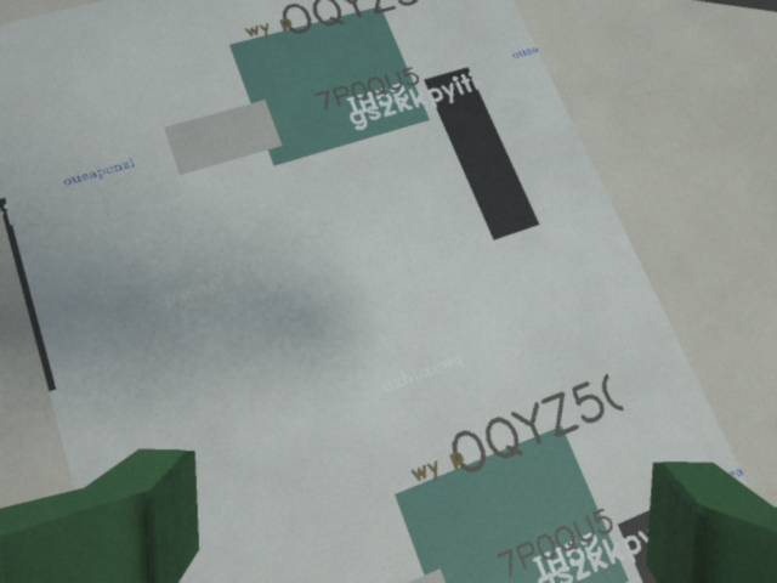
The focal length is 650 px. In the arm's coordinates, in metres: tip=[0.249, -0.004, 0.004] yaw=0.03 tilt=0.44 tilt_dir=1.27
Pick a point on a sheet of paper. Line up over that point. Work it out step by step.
Sheet of paper: pixel (341, 288)
Going straight down, the gripper lands at: (375, 490)
Gap right in the picture ≈ -0.015 m
Gap up in the picture ≈ 0.067 m
Picture right, in the arm's axes = (cos(yaw), sin(yaw)) = (cos(0.03), sin(0.03)) = (1.000, 0.030)
Picture up, in the arm's axes = (-sin(yaw), cos(yaw)) = (-0.030, 1.000)
Move = gap right × picture right + gap up × picture up = -0.015 × (1.000, 0.030) + 0.067 × (-0.030, 1.000) = (-0.017, 0.067) m
Goal = tip + move = (0.249, -0.004) + (-0.017, 0.067) = (0.232, 0.063) m
Distance to move = √((-0.017)² + 0.067²) = 0.069 m
Lined up before the move (within 0.02 m)? 0.069 ≥ 0.02, so no
